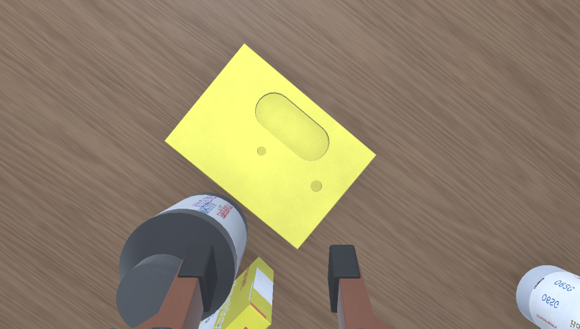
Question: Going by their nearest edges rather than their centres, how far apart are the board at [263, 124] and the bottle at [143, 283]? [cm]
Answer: 0.4

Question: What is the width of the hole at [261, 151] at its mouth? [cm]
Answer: 0.6

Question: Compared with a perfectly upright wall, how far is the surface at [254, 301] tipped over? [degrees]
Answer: 0

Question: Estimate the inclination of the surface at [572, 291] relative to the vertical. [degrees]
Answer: 0

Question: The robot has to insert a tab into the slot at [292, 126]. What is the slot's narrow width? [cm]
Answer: 2.6

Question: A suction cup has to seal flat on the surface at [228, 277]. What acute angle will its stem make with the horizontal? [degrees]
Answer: 35

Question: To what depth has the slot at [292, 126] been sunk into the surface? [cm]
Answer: 0.7

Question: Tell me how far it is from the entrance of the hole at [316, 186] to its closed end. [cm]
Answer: 0.4

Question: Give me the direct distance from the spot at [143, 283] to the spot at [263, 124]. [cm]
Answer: 14.2

